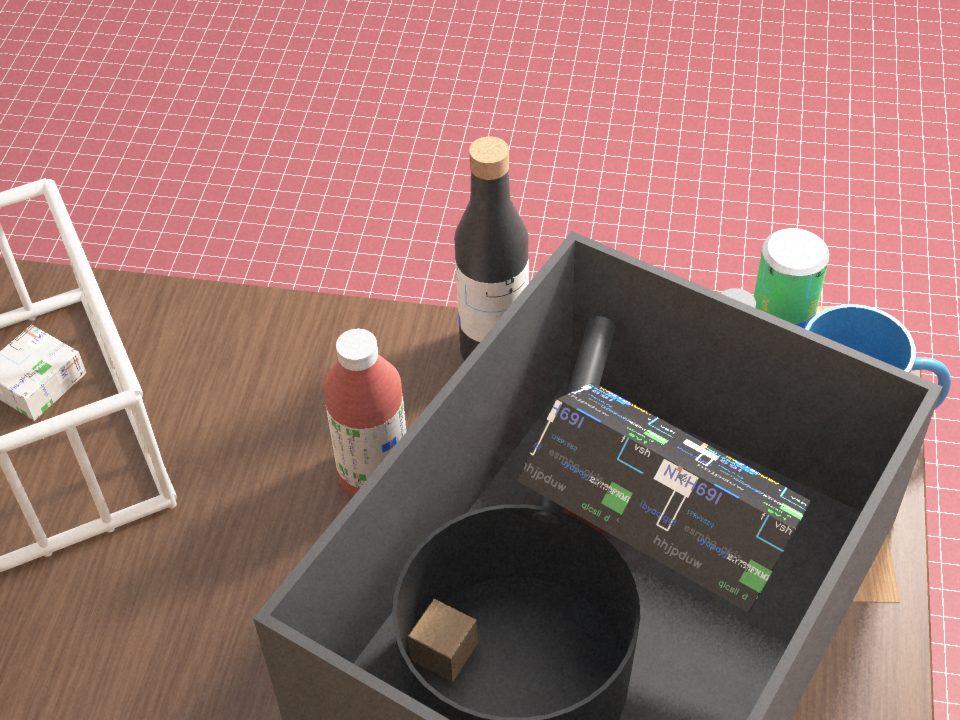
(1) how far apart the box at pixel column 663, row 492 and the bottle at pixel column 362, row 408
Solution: 25.5cm.
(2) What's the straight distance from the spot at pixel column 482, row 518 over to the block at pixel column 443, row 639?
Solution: 9.1cm.
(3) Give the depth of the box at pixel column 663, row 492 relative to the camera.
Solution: 93.4cm.
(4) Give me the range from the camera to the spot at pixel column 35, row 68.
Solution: 253.2cm.
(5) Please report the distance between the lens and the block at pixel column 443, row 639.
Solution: 102.9cm.
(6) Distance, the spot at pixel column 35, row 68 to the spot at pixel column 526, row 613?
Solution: 181.0cm.
